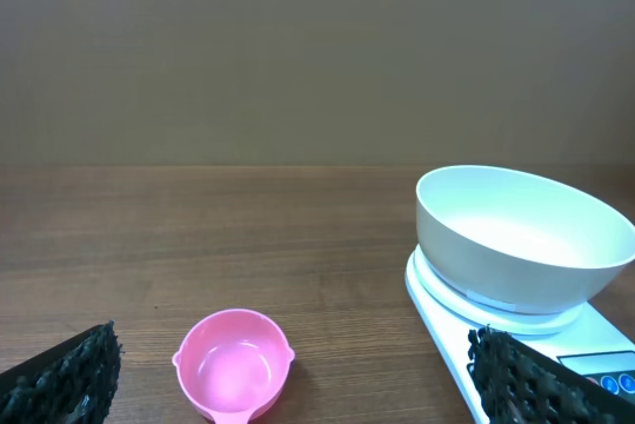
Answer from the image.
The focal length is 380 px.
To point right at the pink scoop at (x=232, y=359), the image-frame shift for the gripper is down.
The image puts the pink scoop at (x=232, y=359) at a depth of 28.4 cm.
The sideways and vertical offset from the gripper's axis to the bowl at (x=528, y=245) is 21.8 cm to the right and 11.9 cm down.
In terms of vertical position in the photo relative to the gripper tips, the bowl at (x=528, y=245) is further up.
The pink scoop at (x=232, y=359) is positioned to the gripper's left.
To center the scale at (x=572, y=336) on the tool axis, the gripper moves 21.2 cm to the right and 14.7 cm down.
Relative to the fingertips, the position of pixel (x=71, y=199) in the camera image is higher.
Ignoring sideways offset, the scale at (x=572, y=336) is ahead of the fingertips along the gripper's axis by 15.5 cm.
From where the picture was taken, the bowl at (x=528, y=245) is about 36.9 cm away.
